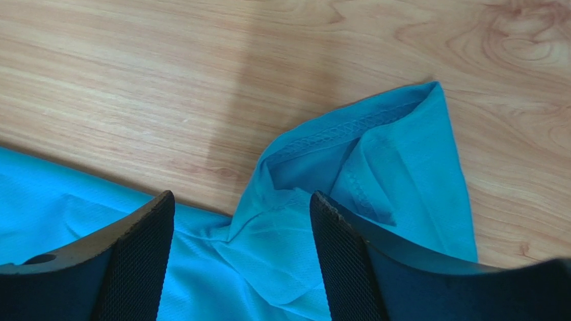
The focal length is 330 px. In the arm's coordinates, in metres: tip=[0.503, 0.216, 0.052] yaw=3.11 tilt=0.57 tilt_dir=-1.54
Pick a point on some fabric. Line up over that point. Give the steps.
Fabric: pixel (12, 206)
Where the gripper would land: (247, 167)
Offset right in the picture ≈ -0.143 m
Offset up in the picture ≈ -0.027 m
Picture right, in the arm's axes = (cos(yaw), sin(yaw)) = (cos(3.11), sin(3.11)) = (-1.000, 0.032)
Picture up, in the arm's axes = (-sin(yaw), cos(yaw)) = (-0.032, -1.000)
Move = offset right * picture right + offset up * picture up = -0.143 * (-1.000, 0.032) + (-0.027) * (-0.032, -1.000) = (0.144, 0.022) m
New position = tip + move = (0.503, 0.216) + (0.144, 0.022) = (0.647, 0.238) m
Distance to move = sqrt(0.144^2 + 0.022^2) = 0.146 m
Lined up before the move (within 0.02 m)? 0.146 >= 0.02, so no
